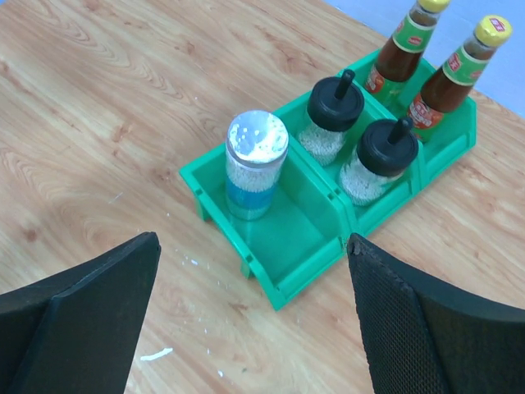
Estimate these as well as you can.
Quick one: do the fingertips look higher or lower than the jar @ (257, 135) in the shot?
In the shot, the fingertips appear lower than the jar @ (257, 135).
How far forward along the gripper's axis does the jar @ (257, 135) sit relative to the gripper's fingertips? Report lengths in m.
Looks like 0.169 m.
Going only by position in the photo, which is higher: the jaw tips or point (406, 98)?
In the photo, point (406, 98) appears higher than the jaw tips.
